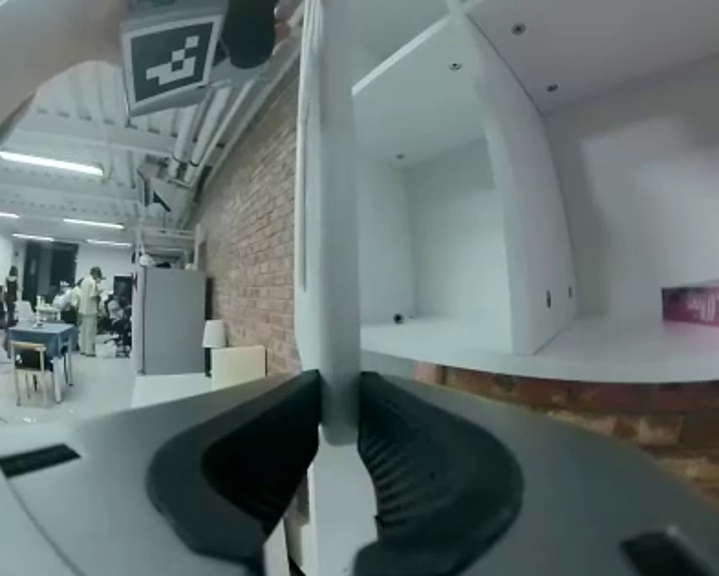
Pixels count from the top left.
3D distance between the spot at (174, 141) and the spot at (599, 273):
330 cm
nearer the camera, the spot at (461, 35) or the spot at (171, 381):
the spot at (461, 35)
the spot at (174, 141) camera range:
225 cm
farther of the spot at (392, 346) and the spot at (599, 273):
the spot at (599, 273)
